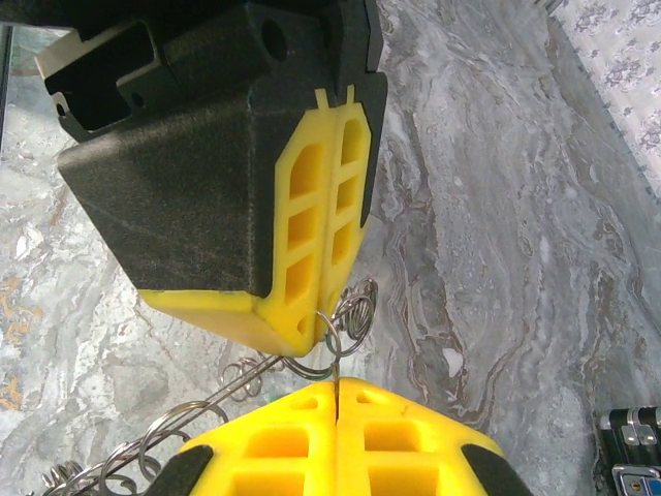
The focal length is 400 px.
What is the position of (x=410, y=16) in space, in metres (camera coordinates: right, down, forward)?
(0.097, -0.286, 0.493)

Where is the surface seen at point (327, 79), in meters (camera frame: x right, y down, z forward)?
(-0.001, -0.032, 0.076)

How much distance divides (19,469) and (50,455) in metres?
0.012

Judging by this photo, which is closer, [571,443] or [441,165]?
[571,443]

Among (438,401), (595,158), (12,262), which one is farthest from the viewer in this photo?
(595,158)

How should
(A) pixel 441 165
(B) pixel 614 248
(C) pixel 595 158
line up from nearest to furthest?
(A) pixel 441 165 → (B) pixel 614 248 → (C) pixel 595 158

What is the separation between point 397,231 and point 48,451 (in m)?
0.268

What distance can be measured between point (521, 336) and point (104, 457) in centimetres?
31.5

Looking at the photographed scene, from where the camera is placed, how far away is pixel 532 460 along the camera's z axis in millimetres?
301

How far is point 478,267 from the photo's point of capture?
1.185 ft

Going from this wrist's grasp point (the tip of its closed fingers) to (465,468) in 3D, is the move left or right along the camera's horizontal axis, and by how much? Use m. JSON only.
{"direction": "right", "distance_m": 0.018}

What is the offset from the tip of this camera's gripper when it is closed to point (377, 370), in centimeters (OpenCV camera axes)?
(3.1, 5.0, 18.9)

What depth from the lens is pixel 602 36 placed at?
623mm

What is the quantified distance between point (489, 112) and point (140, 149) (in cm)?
47.9

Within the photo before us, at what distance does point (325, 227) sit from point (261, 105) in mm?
34

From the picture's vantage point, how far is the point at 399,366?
29.0cm

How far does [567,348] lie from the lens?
14.28 inches

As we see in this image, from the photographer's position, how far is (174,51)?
6.5 cm

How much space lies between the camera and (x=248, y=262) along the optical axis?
6.9 cm

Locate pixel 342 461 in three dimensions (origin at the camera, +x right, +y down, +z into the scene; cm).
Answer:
(0.2, 3.2, 6.0)

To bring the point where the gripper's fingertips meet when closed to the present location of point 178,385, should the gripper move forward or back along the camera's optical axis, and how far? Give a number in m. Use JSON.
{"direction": "forward", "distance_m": 0.137}

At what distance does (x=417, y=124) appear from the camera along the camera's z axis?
410 mm

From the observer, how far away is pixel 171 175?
0.229 ft

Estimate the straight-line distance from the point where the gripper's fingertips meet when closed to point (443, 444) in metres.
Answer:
0.035

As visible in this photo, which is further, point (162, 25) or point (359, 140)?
point (359, 140)

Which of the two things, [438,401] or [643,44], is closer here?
[438,401]

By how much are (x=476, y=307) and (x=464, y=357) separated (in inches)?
1.88
